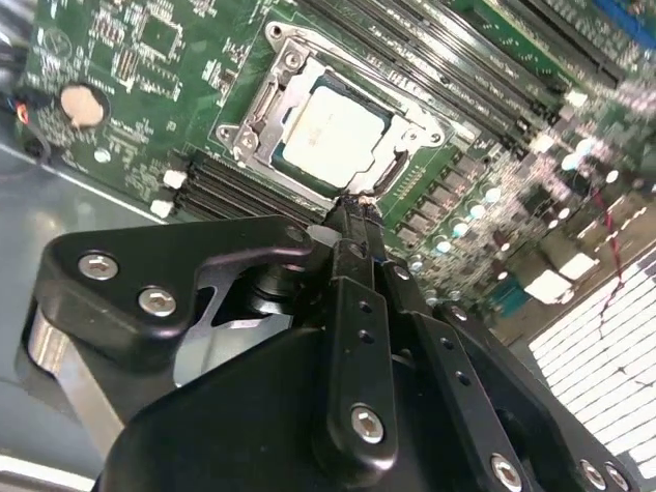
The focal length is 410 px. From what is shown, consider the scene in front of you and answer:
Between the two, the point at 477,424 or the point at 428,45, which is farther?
the point at 428,45

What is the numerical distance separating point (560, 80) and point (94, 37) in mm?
218

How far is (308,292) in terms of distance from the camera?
0.371 ft

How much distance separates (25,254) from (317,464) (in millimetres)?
173

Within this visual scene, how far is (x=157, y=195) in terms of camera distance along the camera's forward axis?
0.23 meters

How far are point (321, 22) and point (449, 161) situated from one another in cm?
9.5

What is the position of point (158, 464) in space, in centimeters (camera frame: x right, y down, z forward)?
(-2.1, 2.7, 5.0)

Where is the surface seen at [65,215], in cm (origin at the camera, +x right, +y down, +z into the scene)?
(-13.0, -1.5, 20.2)

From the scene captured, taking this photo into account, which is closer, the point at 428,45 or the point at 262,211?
the point at 428,45

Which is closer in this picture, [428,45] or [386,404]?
[386,404]

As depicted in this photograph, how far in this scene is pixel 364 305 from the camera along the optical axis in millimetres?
93

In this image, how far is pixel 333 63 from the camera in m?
0.19

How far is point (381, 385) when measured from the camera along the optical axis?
0.07m

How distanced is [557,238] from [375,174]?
0.378ft

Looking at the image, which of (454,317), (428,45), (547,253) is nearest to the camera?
(454,317)

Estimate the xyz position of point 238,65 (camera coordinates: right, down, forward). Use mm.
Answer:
(-42, -86, 194)

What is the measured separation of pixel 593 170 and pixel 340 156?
0.14 metres

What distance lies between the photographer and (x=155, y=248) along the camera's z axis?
80 mm

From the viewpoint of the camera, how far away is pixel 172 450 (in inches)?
2.07

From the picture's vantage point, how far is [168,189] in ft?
0.70

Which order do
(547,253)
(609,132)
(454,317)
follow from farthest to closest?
(547,253)
(609,132)
(454,317)

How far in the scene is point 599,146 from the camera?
0.708ft

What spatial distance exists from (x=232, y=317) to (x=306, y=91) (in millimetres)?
130
